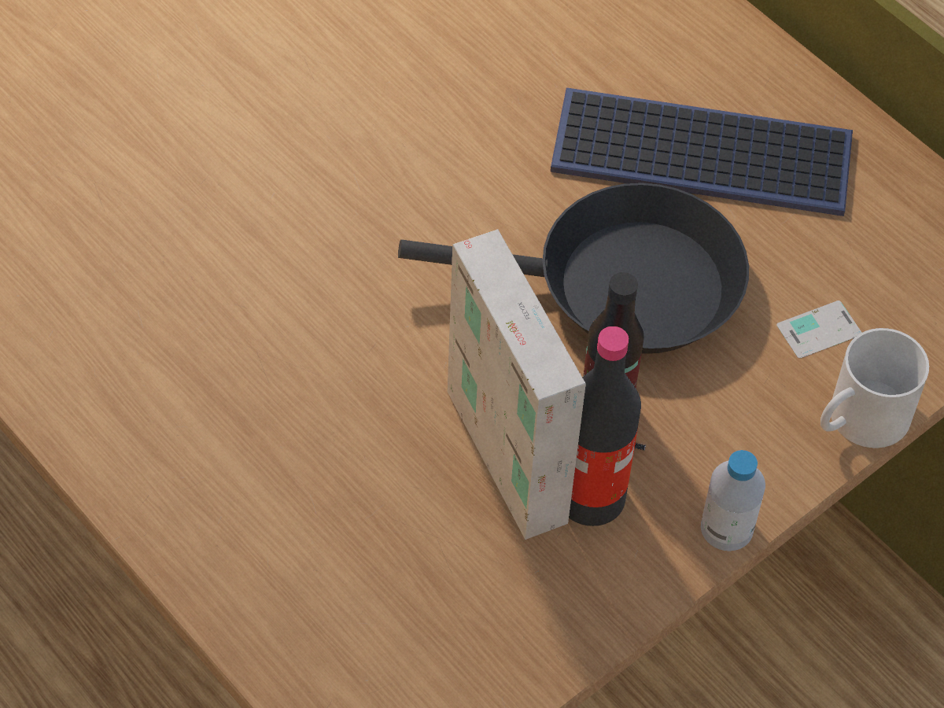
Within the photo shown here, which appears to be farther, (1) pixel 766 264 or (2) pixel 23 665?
(2) pixel 23 665

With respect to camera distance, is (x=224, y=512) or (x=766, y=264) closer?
(x=224, y=512)

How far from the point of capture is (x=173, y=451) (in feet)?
8.024

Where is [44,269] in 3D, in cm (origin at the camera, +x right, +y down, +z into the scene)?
(-50.0, -9.9, 258.3)

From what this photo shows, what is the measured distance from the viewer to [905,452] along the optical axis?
3.206m

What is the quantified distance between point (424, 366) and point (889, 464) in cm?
100.8

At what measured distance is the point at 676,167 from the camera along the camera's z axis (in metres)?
2.677

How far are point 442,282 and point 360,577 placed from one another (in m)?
0.404

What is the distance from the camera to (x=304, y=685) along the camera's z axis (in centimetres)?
228.8

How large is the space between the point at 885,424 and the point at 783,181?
1.245 ft

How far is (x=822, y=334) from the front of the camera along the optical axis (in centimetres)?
256.1

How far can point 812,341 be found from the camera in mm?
2555

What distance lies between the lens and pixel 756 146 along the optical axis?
2700 millimetres

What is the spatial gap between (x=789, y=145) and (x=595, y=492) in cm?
59.5

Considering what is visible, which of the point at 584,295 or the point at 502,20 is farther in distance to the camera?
the point at 502,20

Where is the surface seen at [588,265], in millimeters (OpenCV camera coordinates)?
(138, -104, 2605)

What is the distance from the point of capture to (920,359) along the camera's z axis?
2437 millimetres
